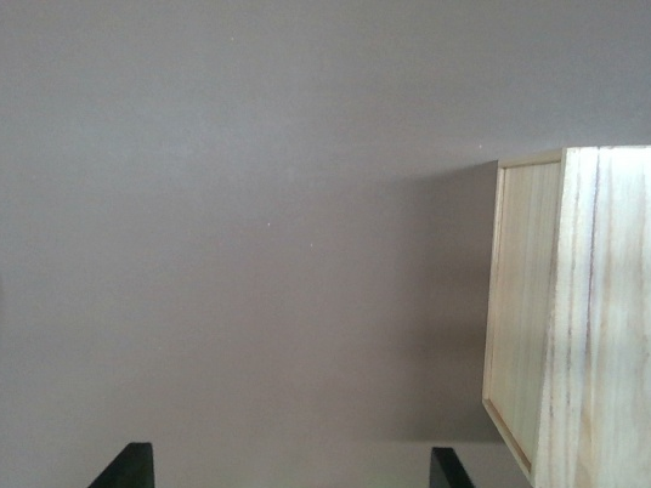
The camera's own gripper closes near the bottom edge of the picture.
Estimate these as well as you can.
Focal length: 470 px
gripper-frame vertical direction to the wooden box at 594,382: down
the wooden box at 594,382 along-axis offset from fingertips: 29.2cm
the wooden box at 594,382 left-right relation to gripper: right
